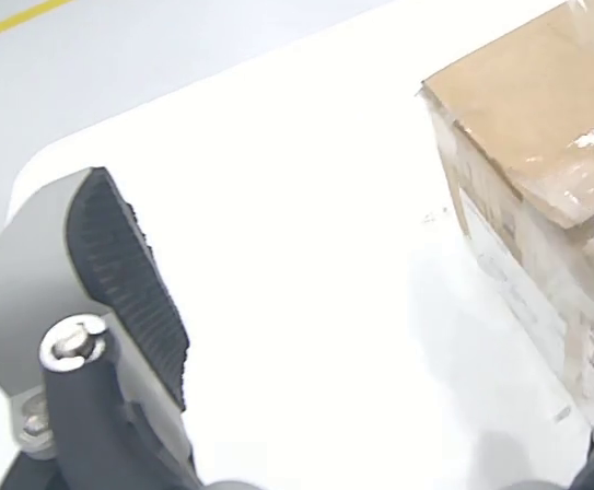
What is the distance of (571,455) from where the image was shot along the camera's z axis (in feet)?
0.969

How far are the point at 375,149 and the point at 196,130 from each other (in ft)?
0.654

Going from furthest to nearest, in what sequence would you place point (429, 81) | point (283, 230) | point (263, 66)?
point (263, 66) > point (283, 230) > point (429, 81)

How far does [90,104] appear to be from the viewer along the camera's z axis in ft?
5.649

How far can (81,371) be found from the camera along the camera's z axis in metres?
0.082

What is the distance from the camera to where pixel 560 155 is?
200 millimetres

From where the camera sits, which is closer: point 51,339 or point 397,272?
point 51,339

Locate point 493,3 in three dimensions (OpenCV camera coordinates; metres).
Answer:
(0.198, -0.245, 0.486)

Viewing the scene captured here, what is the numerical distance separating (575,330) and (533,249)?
42mm

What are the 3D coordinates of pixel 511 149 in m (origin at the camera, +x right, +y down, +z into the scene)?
(0.092, -0.041, 0.212)

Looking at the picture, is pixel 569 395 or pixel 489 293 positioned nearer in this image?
pixel 569 395

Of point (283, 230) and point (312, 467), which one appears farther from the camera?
point (283, 230)

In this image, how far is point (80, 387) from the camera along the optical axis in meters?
0.080

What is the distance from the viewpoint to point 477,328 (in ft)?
1.150

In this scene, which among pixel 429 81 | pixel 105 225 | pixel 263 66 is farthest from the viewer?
pixel 263 66

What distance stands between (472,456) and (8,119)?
1.920m

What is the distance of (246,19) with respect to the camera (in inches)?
66.01

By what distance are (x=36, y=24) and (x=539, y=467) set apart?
2.354 meters

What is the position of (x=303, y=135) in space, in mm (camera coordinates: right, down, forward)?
(6, -104, 495)

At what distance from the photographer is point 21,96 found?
6.159 ft

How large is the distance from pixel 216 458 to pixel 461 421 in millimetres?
167

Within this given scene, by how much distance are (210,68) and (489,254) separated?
1.459m

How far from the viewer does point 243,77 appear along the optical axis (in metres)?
0.567
